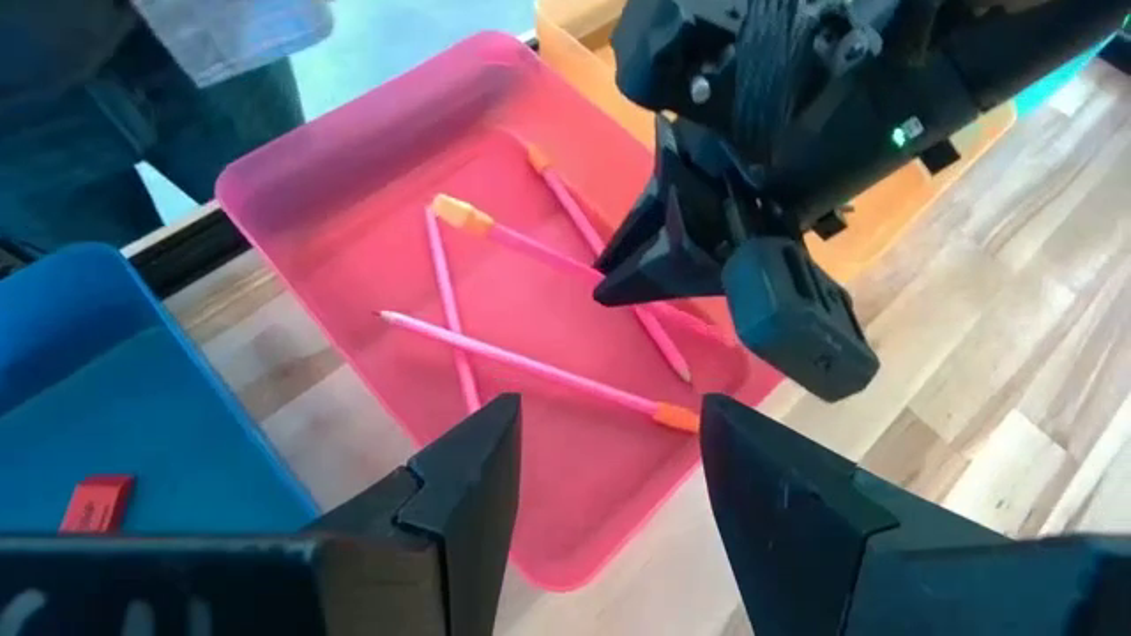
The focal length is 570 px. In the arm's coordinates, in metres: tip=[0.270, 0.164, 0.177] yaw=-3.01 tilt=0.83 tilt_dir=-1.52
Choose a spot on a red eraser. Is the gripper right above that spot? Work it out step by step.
Red eraser: pixel (96, 509)
Where the gripper would land: (561, 542)
Error right in the image ≈ -0.212 m
Error up in the image ≈ 0.011 m
Image right, in the arm's axes = (cos(yaw), sin(yaw)) = (cos(-3.01), sin(-3.01)) = (-0.991, -0.131)
Image up, in the arm's axes = (-sin(yaw), cos(yaw)) = (0.131, -0.991)
Move = error right × image right + error up × image up = -0.212 × (-0.991, -0.131) + 0.011 × (0.131, -0.991) = (0.212, 0.017) m
Goal = tip + move = (0.270, 0.164) + (0.212, 0.017) = (0.482, 0.181) m
Distance to move = √(0.212² + 0.017²) = 0.213 m
Lined up (within 0.02 m)? 0.213 ≥ 0.02, so no
